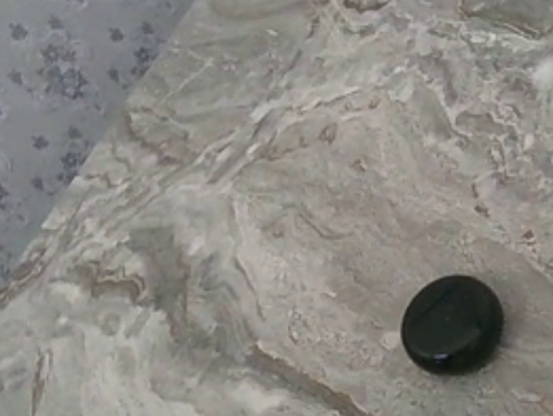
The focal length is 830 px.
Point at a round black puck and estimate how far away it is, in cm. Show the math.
Location: (452, 321)
Edge pixels: (401, 324), (503, 324)
Apparent size = 503 - 401 = 102 px
Physical size ≈ 4.8 cm
Depth = focal length × physical size / apparent size = 830 × 4.8 / 102 = 39.1 cm
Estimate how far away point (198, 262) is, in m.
0.522
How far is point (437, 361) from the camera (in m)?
0.375
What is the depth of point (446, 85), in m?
0.488
